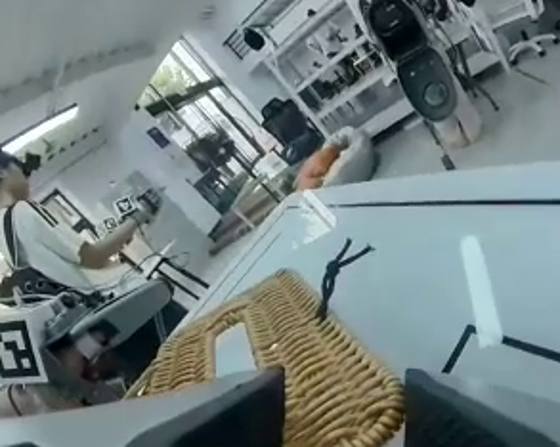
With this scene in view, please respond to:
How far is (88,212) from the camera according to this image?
410.6 cm

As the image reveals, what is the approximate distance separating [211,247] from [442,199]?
5139mm

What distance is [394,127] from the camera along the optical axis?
316.2 centimetres

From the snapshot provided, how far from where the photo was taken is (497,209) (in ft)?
0.645

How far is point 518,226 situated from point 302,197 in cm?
46.8

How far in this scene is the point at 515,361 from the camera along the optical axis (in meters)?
0.115

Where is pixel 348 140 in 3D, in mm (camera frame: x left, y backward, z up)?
(-685, -2831, 861)

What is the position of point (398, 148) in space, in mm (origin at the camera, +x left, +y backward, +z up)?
(-1172, -2682, 777)

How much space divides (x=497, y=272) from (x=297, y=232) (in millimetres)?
361

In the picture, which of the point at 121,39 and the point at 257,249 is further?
the point at 121,39

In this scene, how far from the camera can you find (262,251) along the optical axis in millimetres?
550

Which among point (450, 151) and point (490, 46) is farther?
point (490, 46)

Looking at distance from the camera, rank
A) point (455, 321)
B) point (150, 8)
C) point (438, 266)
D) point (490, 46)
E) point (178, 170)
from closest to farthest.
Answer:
point (455, 321), point (438, 266), point (490, 46), point (150, 8), point (178, 170)

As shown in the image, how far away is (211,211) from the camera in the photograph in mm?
5731

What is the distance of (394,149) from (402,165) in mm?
439

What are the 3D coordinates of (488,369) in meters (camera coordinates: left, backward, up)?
(-0.115, -0.125, -0.085)

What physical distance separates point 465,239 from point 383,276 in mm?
84

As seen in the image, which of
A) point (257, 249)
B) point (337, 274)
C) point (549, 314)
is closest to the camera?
point (549, 314)

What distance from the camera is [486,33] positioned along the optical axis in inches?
78.56

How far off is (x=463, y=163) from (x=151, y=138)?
5.684 m

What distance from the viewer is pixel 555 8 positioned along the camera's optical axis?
182.1cm

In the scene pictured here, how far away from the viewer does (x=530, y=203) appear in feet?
0.565

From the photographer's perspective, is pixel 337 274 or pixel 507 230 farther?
pixel 337 274
